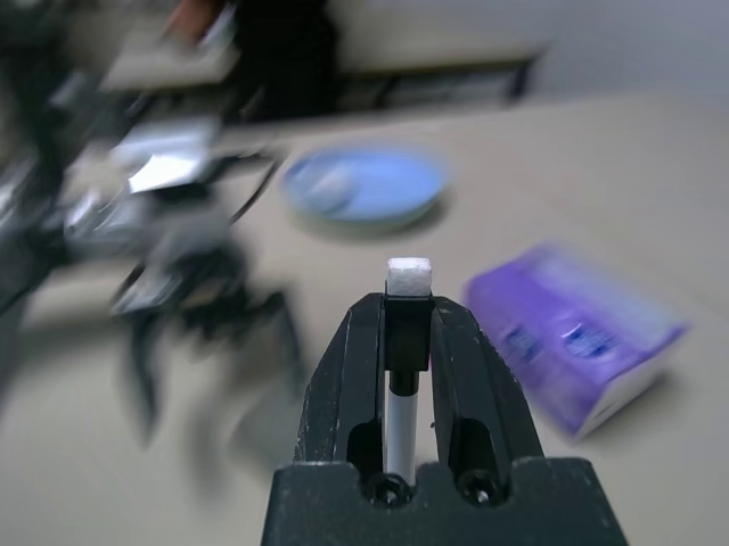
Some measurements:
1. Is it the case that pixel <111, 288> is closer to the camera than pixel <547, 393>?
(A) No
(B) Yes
(A) No
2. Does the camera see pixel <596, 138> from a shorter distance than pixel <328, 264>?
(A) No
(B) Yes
(A) No
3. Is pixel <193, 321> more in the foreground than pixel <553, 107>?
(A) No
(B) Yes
(B) Yes
